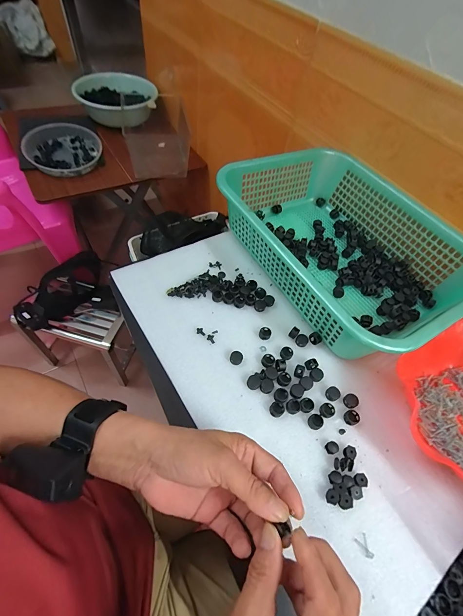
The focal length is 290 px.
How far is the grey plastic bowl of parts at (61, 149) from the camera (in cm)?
94.2
